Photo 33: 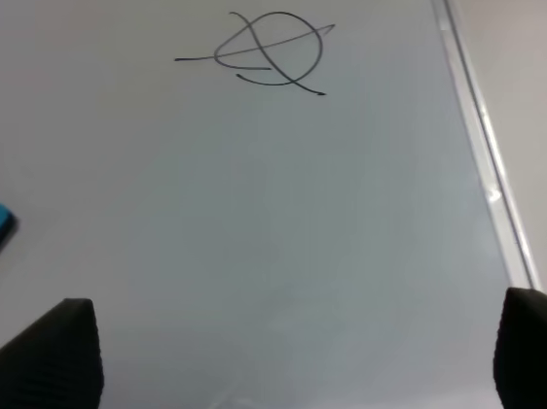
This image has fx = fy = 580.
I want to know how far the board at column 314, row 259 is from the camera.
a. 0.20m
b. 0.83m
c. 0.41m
c. 0.41m
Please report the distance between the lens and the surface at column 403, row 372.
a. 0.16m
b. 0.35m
b. 0.35m
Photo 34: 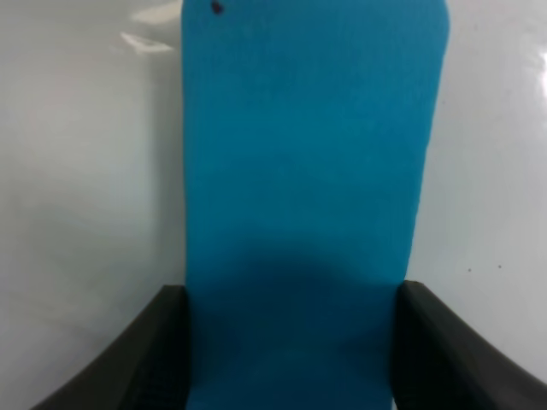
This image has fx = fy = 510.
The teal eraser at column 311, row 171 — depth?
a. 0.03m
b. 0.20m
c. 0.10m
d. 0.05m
c. 0.10m
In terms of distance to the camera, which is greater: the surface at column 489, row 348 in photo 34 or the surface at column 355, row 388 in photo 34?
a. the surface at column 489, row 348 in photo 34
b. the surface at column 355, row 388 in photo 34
b. the surface at column 355, row 388 in photo 34
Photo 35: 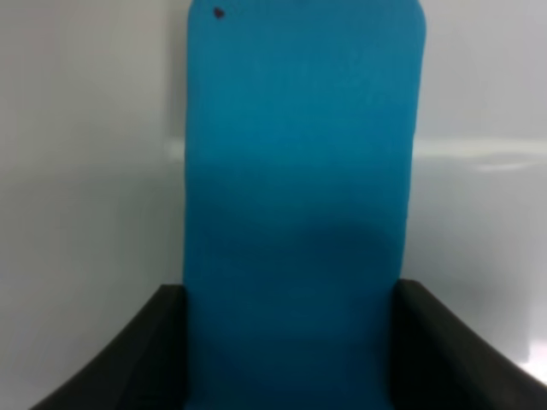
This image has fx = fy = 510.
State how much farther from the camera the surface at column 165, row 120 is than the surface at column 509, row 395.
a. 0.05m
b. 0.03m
a. 0.05m
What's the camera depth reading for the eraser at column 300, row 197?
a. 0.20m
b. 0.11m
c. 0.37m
b. 0.11m
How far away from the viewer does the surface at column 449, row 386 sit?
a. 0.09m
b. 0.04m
a. 0.09m
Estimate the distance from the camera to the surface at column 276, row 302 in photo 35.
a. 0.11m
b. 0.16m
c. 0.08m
a. 0.11m
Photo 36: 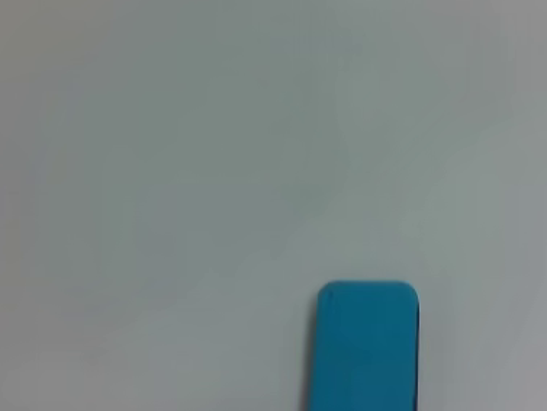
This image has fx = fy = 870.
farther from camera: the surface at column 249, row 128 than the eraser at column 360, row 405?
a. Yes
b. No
a. Yes
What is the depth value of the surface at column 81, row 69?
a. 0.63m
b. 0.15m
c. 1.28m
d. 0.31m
a. 0.63m
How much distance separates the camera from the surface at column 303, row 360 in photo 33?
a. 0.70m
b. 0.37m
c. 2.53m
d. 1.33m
b. 0.37m
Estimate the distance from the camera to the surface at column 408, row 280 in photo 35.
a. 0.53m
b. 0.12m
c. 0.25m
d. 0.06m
b. 0.12m
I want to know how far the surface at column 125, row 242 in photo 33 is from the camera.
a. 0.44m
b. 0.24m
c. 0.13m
a. 0.44m
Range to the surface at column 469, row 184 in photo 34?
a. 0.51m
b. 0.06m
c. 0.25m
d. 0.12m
d. 0.12m
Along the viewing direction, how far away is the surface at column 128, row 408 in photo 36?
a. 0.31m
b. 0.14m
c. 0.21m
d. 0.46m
d. 0.46m
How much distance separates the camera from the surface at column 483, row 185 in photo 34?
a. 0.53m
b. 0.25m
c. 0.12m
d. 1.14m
c. 0.12m
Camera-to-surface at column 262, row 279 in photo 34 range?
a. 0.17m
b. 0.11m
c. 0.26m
b. 0.11m
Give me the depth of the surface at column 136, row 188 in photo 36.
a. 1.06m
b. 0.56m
b. 0.56m
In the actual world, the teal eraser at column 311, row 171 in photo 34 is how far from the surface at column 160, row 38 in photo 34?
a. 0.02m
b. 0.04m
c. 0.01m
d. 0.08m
b. 0.04m
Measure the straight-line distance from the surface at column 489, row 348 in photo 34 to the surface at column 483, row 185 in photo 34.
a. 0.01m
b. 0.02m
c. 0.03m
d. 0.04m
d. 0.04m
